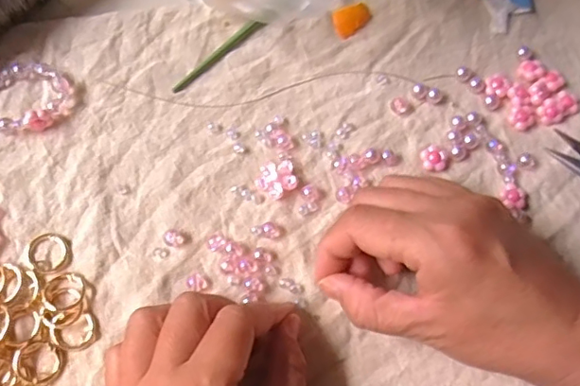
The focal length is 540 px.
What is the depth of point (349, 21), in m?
0.342
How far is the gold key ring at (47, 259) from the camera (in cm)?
29.8
